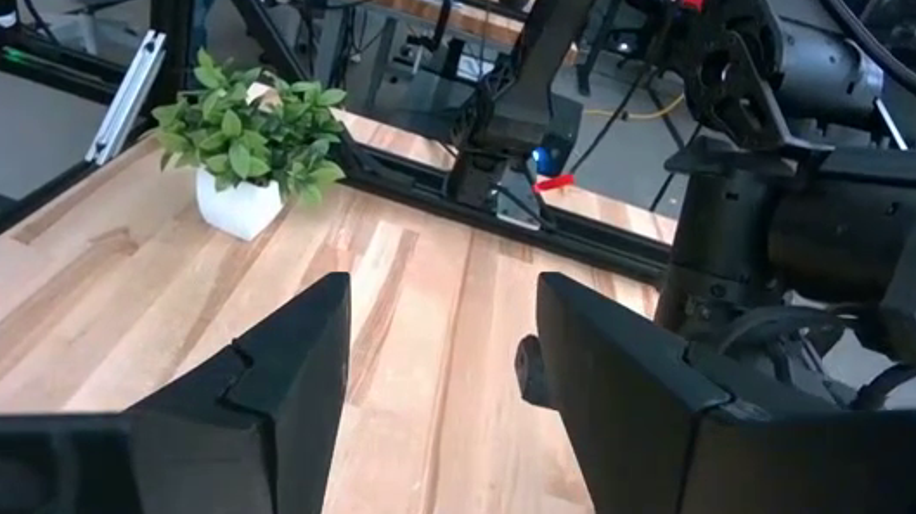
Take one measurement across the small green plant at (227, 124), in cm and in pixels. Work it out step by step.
Actual span ≈ 14.7 cm
Edge pixels: (161, 106), (328, 153)
Apparent span = √((328 − 161)² + (153 − 106)²) = 173 px
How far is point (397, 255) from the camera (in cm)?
55.3
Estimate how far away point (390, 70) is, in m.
2.841
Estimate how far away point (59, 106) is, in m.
0.699
